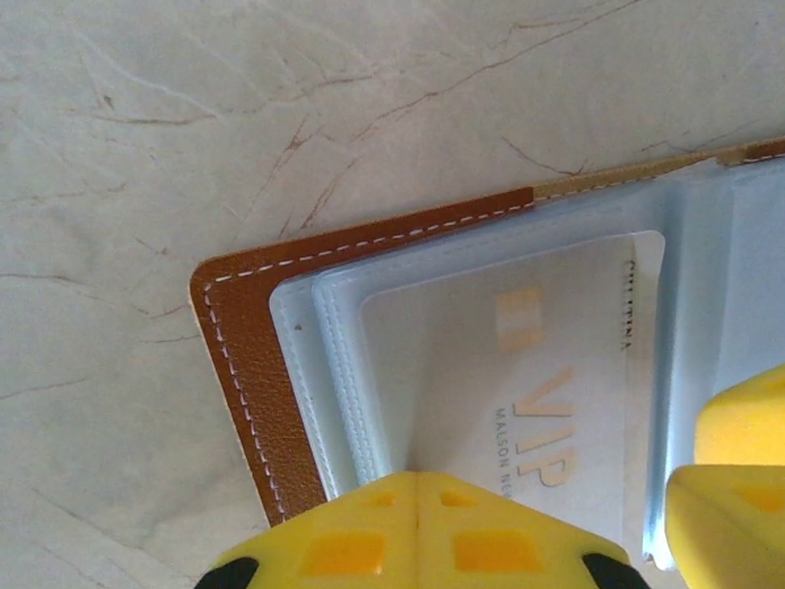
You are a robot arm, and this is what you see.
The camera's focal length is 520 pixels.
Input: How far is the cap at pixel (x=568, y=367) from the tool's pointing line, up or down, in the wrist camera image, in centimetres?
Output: No cap in view, so I can't say.
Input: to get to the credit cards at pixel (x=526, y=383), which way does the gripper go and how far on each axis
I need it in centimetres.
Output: Right by 2.0 centimetres / up by 1.8 centimetres / forward by 1.0 centimetres.
